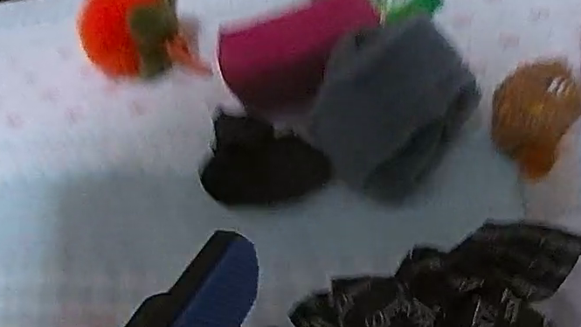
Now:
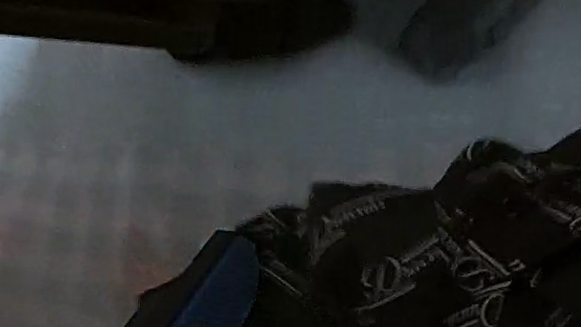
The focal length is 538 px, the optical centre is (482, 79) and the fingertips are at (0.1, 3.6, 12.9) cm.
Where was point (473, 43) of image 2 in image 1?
[408, 185]
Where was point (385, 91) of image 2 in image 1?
[359, 216]
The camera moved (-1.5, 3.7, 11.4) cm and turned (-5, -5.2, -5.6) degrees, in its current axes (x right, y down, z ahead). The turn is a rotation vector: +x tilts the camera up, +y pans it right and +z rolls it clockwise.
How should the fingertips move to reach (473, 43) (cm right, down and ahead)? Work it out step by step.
In image 1: (408, 185)
Lens distortion: small
Corrected for the turn = (408, 185) rotated by (5, 5.2, 5.6) degrees = (450, 131)
Disparity in y = 131 - 43 = 88 px
Pixels from centre = 131 - 79 = 52 px
Depth = (focal length × move down - pixels from centre × move ahead) / disparity = (538 × 3.7 - 52 × 11.4) / 88 = (1990.6 - 592.8) / 88 = 1397.8 / 88 = 15.9 cm
Right of the camera = (x - centre x) × depth / focal length = (473 - 482) × 15.9 / 538 = -0.3 cm
Down from the camera = (y - centre y) × depth / focal length = (43 - 79) × 15.9 / 538 = -1.1 cm
From the fingertips = (right, down, depth) - fingertips = (-0.3, -1.1, 15.9) - (0.1, 3.6, 12.9) = (-0.4, -4.7, 3.0) cm
Is that point where the fingertips would close? no
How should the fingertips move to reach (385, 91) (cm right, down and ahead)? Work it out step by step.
In image 1: (359, 216)
Lens distortion: too large to triangulate
Depth by eye ≈ 17.4 cm
Right of the camera = (x - centre x) × depth / focal length = (385 - 482) × 17.4 / 538 = -3.1 cm
Down from the camera = (y - centre y) × depth / focal length = (91 - 79) × 17.4 / 538 = 0.4 cm
From the fingertips = (right, down, depth) - fingertips = (-3.1, 0.4, 17.4) - (0.1, 3.6, 12.9) = (-3.2, -3.2, 4.5) cm
Is that point where the fingertips would close? no
